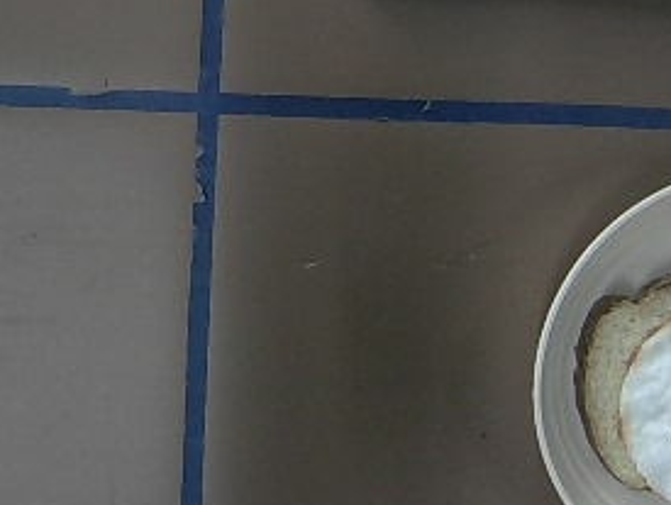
Prompt: How far away from the viewer does the plate near (562, 374) sit (inches)? Just the number.
Response: 21.2

Prompt: How far away from the viewer does point (540, 411) sit (inches)? Just the number.
Response: 20.7

Prompt: How far away from the viewer does point (245, 437) sit (inches)? Just the number.
Response: 21.3

Prompt: How far away from the viewer does point (586, 35) sit (inches)? Just the number.
Response: 21.0

